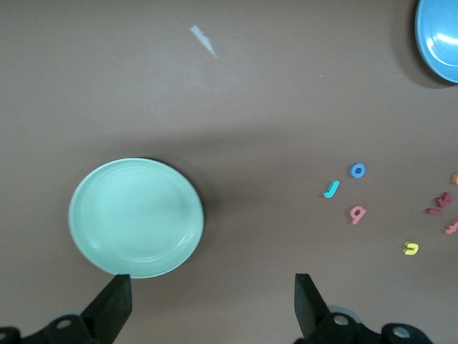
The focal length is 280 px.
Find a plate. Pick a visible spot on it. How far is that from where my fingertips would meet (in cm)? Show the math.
Where the fingertips would meet: pixel (213, 280), depth ≈ 16.4 cm
Plate: pixel (136, 211), depth ≈ 44.1 cm
Ahead = object depth - fingertip depth = 44.1 - 16.4 = 27.7 cm
Right of the fingertips ≈ -14.1 cm
Down from the fingertips ≈ -0.4 cm
Total distance = sqrt(ahead^2 + right^2 + down^2) = sqrt(27.7^2 + (-14.1)^2 + (-0.4)^2) = 31.1 cm
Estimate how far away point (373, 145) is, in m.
0.466
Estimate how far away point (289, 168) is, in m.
0.459
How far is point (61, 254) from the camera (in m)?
0.450
